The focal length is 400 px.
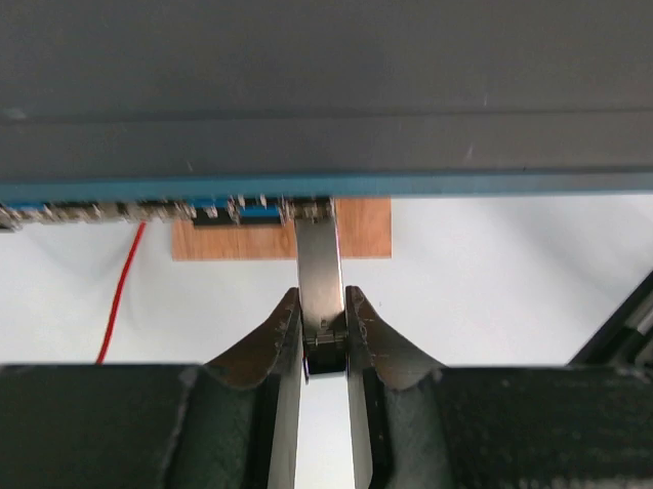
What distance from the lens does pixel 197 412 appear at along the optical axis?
0.044 m

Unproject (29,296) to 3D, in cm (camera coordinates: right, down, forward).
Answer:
(-30.4, 5.4, 40.7)

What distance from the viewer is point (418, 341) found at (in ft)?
1.371

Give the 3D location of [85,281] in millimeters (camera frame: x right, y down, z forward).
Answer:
(-246, 38, 408)

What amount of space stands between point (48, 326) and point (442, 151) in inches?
17.73

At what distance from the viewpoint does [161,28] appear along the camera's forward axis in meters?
0.105

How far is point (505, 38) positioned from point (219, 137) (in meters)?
0.079

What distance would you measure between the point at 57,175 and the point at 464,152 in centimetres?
10.8

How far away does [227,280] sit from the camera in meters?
0.410

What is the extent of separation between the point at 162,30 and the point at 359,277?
33.3 cm

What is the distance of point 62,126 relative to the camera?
106 millimetres

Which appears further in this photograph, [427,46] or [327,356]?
[327,356]

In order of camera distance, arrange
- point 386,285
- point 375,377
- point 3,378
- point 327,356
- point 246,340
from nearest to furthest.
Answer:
point 3,378 < point 375,377 < point 246,340 < point 327,356 < point 386,285

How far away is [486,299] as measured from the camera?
0.419m

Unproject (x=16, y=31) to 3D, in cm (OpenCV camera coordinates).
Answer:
(-8.1, -5.6, 10.6)

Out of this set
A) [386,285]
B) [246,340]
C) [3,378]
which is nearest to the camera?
[3,378]

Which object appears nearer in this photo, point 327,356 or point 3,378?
point 3,378

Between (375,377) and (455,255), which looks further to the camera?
(455,255)

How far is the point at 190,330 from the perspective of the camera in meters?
0.410

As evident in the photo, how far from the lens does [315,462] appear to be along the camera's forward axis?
41.6 cm

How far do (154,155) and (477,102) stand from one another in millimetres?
86

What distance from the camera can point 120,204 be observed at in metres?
0.118

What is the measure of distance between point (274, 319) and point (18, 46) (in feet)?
0.323
